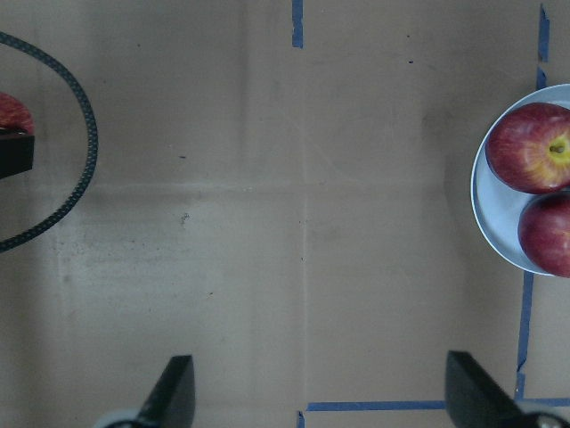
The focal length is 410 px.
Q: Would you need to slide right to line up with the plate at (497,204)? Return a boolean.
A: True
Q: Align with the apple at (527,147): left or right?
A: Right
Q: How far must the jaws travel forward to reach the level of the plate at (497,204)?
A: 24.9 cm
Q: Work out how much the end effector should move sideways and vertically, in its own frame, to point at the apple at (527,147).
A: Right: 18.5 cm, then up: 9.6 cm
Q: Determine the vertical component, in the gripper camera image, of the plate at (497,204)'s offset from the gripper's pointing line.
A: Up: 4.5 cm
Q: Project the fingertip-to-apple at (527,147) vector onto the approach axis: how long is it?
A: 18.7 cm
